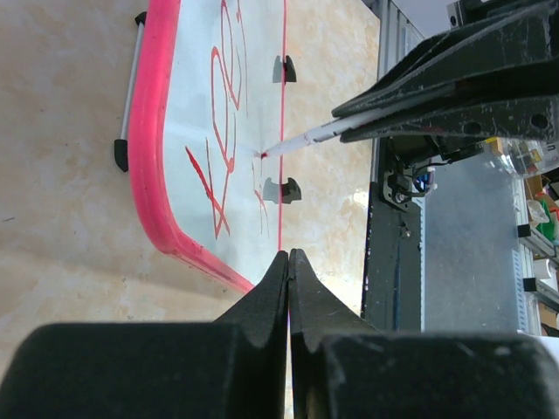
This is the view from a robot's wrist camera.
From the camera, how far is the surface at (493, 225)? 76.7 cm
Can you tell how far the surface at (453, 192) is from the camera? 67.9 cm
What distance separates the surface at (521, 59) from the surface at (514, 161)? 82.3 cm
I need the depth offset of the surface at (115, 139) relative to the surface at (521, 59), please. 14.8 cm
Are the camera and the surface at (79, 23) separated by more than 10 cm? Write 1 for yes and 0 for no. 1
